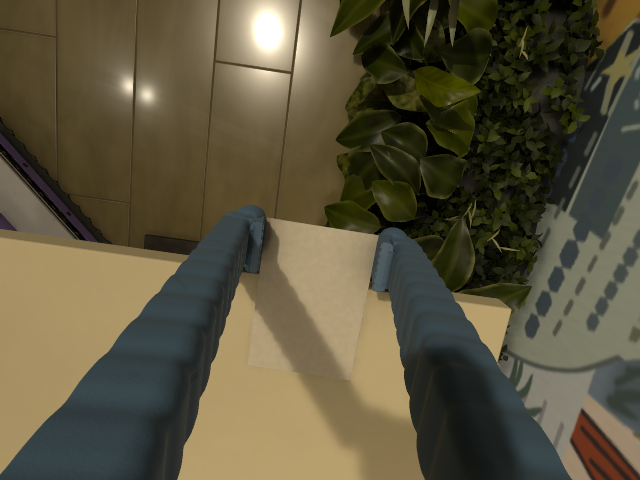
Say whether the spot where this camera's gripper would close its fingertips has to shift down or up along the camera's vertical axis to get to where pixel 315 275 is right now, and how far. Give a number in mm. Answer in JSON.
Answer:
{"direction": "down", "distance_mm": 23}

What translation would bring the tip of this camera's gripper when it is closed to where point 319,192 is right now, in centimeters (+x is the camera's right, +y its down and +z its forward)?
(-0.1, -13.7, 73.7)

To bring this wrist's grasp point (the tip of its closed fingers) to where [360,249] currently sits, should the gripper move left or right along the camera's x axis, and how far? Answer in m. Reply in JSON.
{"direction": "right", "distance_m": 0.033}

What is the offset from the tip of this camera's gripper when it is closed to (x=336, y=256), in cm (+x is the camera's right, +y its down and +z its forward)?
(1.4, 0.8, -0.1)

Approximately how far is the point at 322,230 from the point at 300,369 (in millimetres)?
123

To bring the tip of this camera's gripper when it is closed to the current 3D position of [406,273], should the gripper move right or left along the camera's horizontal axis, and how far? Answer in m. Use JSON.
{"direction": "right", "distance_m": 0.049}

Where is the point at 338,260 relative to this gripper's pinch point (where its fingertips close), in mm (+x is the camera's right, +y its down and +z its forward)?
(15, 11, 0)

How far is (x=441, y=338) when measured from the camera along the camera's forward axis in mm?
129

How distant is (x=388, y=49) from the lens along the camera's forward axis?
0.683m

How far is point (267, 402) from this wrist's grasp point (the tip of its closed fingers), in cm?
14.9

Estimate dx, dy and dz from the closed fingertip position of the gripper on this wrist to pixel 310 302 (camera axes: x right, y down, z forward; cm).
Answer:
(-0.8, 4.6, 0.8)

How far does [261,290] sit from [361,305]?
8.3cm

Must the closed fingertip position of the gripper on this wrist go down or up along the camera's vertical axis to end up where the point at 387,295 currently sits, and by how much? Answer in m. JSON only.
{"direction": "down", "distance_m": 0.040}

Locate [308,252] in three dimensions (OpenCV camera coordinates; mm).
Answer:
(-9, 10, 302)

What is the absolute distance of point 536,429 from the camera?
0.288ft

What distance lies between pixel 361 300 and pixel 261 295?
0.271ft

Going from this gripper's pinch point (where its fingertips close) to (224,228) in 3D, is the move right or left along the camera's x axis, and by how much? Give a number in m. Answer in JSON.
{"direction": "left", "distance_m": 0.060}

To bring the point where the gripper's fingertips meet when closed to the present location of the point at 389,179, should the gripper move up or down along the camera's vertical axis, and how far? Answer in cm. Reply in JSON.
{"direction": "up", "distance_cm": 13.2}

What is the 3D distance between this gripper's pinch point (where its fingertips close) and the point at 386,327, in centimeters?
9.0

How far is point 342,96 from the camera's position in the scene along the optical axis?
3.237 ft
